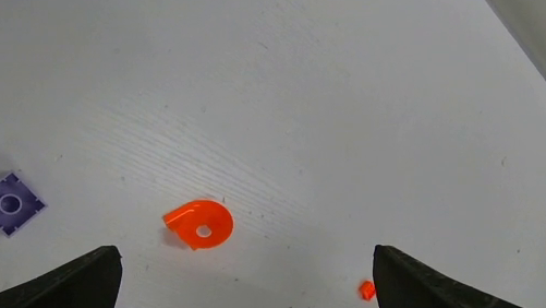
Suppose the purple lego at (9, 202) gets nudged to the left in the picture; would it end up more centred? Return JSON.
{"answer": "no"}
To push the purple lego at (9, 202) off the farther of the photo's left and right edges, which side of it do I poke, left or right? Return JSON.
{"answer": "left"}
